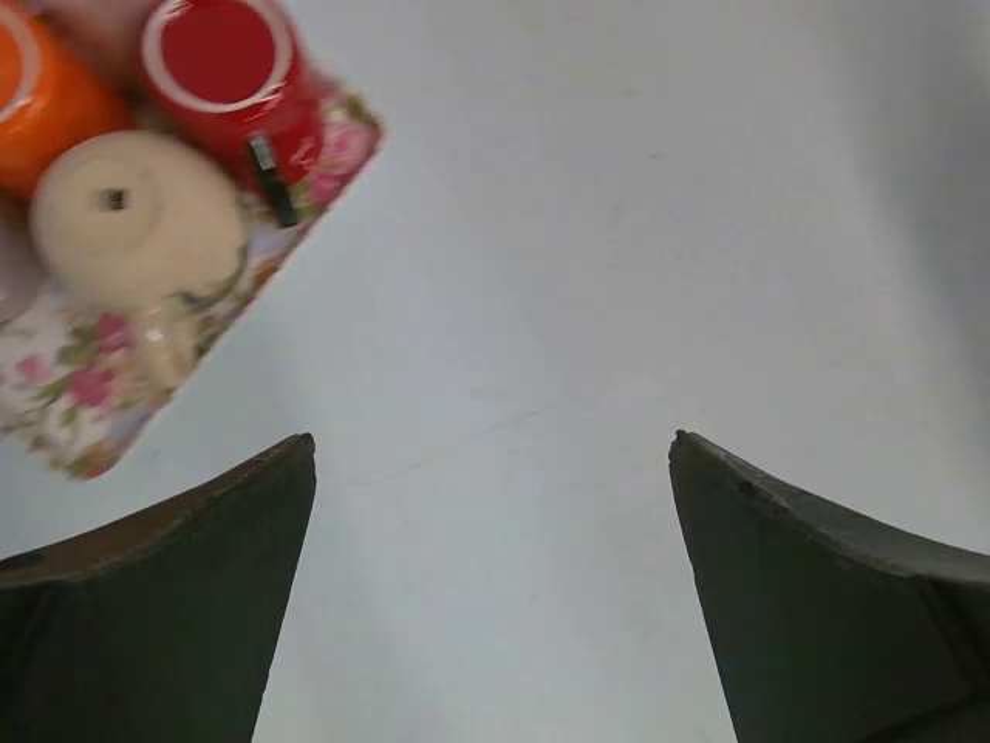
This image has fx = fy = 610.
Q: Relative position in the image: is the orange cup seen at <47, 93> right or left of the red cup seen at <225, 62>?
A: left
Q: Would a 50 cm advance of the gripper leave its fingertips short of the spot where they're even with the red cup seen at <225, 62>? Yes or no?
A: no
